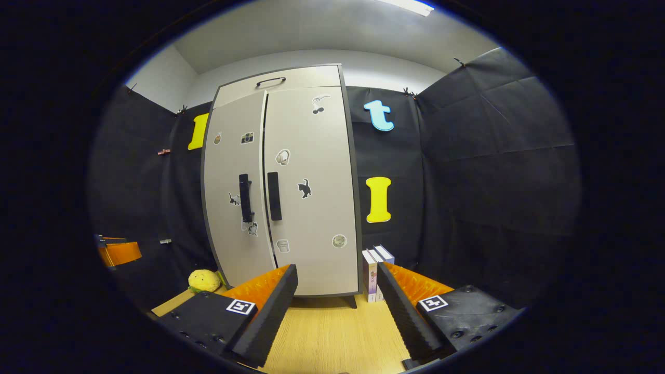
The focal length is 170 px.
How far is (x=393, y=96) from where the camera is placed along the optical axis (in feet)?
3.458

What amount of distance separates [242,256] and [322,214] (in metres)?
0.319

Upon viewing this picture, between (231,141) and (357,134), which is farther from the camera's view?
(357,134)

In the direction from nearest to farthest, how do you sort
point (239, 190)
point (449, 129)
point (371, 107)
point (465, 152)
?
1. point (239, 190)
2. point (465, 152)
3. point (449, 129)
4. point (371, 107)

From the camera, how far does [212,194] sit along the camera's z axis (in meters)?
0.445

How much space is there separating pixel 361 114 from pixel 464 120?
0.664 meters

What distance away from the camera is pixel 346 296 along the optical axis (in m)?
0.581

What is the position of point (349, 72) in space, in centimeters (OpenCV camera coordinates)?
(13.3, -110.6, 102.2)

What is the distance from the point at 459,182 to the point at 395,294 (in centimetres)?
92.3

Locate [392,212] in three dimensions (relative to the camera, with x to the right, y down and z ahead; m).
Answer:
(0.374, 0.149, 0.993)

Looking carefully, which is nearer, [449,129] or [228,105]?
[228,105]

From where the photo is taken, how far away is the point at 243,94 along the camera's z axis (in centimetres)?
46.1

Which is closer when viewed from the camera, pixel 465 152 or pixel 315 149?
pixel 315 149

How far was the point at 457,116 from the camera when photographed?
655 mm

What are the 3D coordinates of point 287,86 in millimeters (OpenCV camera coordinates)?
(-167, -431, 470)

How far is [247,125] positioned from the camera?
43.3 centimetres

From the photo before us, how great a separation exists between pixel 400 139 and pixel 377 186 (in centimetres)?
42.4

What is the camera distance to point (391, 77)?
1093mm

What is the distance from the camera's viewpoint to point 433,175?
93.2 cm

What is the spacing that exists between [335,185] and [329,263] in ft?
0.865

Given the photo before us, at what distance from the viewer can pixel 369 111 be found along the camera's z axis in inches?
39.25

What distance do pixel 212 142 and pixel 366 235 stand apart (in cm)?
94.4

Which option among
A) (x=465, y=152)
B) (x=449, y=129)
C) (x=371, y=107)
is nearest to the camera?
(x=465, y=152)
